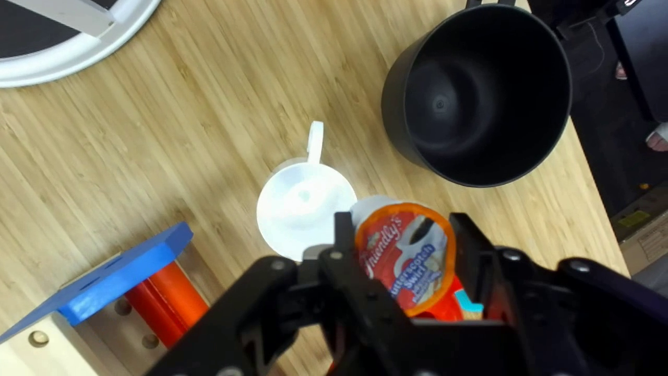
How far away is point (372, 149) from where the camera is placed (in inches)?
14.05

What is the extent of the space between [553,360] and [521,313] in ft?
0.057

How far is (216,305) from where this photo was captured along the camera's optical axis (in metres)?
0.099

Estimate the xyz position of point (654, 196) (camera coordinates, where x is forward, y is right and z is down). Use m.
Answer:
(1.436, 1.200, 0.026)

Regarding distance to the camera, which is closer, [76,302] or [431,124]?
[76,302]

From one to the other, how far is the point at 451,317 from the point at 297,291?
227 mm

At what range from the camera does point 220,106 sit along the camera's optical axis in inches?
13.04

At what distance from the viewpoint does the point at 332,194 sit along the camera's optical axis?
0.271 m

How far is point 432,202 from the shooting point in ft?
1.229

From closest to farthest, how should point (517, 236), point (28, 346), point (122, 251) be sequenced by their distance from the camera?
point (28, 346)
point (122, 251)
point (517, 236)

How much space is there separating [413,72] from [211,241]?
0.240 metres

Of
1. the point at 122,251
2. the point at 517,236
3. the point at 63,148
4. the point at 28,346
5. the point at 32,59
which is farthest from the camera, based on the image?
the point at 517,236

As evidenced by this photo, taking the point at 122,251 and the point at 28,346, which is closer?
the point at 28,346

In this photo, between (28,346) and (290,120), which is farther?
(290,120)

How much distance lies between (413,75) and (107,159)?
10.89 inches

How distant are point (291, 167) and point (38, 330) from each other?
0.179 meters

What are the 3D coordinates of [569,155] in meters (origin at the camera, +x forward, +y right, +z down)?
(0.387, 0.237, -0.035)

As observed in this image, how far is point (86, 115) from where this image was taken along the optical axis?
31.9 cm

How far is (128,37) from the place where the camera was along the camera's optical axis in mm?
303

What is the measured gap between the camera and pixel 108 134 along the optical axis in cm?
32.3

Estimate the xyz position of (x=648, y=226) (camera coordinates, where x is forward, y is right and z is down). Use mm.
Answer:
(1310, 1076, 127)

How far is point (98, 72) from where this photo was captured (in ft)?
1.029

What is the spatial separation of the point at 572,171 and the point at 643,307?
33.7cm
